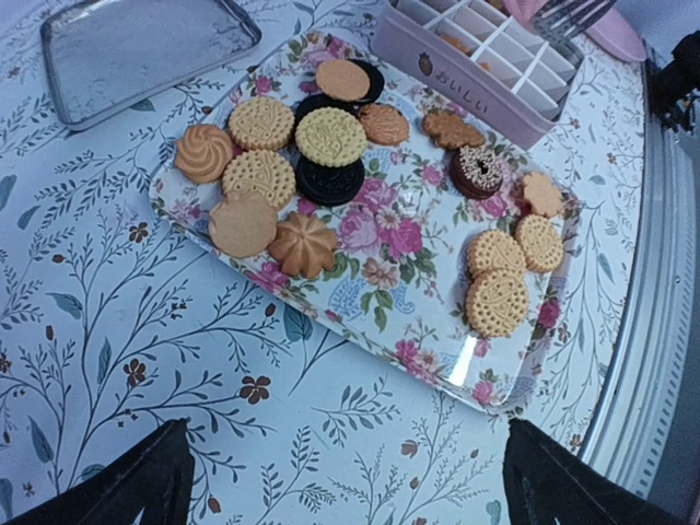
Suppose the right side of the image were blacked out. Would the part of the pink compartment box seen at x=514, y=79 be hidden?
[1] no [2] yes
[2]
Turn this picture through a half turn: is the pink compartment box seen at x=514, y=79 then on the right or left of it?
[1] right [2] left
[2]
